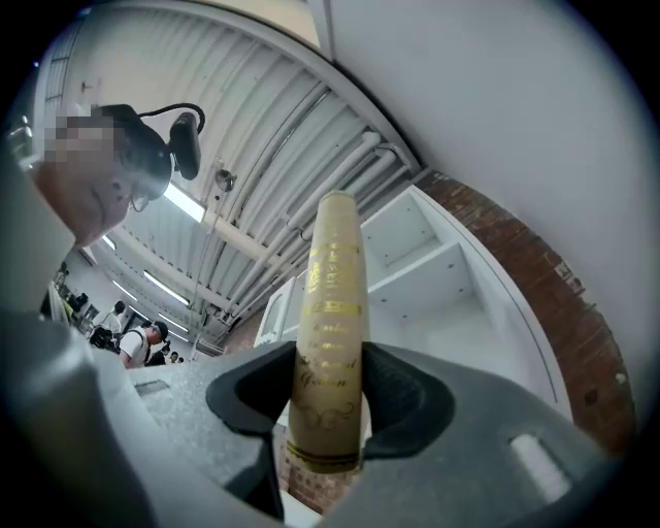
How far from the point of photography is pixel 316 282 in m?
0.113

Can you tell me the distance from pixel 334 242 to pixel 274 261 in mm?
1992

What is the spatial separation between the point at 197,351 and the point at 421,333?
3.866 meters

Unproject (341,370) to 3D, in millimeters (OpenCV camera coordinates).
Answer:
(6, 67, 86)

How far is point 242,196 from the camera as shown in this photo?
5.071 feet

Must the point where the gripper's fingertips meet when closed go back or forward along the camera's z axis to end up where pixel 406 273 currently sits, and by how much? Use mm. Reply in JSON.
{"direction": "forward", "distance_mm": 221}

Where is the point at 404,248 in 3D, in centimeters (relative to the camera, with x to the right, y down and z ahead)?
(32.0, -6.7, 64.3)

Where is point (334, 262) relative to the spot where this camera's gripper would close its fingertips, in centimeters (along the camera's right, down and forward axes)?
(0.9, -5.4, 1.1)

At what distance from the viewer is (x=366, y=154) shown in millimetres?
902

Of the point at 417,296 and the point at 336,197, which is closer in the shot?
the point at 336,197

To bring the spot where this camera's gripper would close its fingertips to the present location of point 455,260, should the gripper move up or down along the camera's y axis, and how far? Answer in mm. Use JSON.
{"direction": "up", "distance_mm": 60}

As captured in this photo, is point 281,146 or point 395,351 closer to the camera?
point 395,351

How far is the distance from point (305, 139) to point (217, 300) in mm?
3499

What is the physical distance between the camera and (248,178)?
55.65 inches

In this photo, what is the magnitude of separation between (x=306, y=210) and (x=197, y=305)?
446.5cm

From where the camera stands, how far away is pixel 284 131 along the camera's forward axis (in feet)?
3.591

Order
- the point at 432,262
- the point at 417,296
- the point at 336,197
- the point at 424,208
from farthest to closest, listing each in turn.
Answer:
the point at 424,208 → the point at 417,296 → the point at 432,262 → the point at 336,197

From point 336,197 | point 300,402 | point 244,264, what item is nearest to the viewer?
point 300,402

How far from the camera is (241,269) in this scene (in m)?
2.398

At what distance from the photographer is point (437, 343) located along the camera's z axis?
365 mm

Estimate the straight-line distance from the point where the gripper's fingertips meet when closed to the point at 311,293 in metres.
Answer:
0.032

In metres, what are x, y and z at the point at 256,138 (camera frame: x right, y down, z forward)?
(-0.707, -1.174, 1.152)

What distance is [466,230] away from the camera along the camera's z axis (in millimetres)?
255

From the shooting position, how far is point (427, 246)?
23.41 inches

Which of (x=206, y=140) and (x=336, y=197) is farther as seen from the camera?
(x=206, y=140)

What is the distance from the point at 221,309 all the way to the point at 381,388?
4.193 metres

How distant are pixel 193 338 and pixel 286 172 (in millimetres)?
6092
